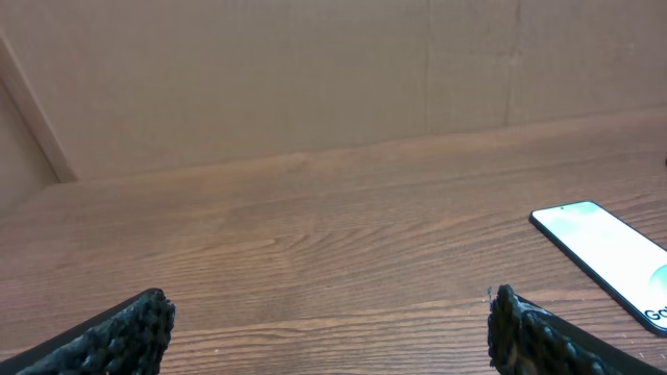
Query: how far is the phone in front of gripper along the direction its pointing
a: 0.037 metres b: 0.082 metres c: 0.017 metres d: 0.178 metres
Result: d
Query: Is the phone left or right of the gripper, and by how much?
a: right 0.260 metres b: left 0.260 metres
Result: a
